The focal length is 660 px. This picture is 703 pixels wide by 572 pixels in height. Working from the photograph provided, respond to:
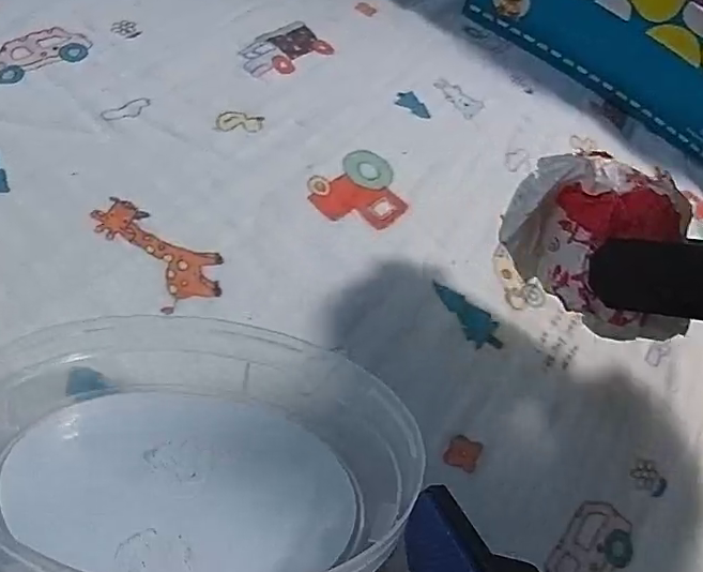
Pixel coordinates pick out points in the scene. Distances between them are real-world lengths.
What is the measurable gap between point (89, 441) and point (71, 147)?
0.445 ft

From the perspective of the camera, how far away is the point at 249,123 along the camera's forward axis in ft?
0.837

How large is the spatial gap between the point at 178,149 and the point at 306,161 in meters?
0.049

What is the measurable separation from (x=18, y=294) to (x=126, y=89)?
109mm

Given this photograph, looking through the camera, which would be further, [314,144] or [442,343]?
[314,144]

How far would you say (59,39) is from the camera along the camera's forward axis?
256 millimetres

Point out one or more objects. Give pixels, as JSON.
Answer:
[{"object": "clear plastic lid", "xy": [186, 484]}]

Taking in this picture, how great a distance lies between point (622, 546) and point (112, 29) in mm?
291

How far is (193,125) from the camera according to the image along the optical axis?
24.5cm

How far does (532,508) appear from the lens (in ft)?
0.632

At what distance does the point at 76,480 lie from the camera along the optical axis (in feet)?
0.380

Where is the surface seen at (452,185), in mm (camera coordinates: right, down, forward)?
(43, -41, 270)

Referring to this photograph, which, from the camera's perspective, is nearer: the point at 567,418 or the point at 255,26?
the point at 567,418

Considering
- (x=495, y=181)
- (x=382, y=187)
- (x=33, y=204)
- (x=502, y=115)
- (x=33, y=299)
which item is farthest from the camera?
(x=502, y=115)

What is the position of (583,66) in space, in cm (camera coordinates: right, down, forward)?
(14.4, -12.8, 36.4)

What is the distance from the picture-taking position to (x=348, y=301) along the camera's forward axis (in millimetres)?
217

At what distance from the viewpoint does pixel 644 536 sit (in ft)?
0.651

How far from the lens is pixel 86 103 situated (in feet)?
0.772
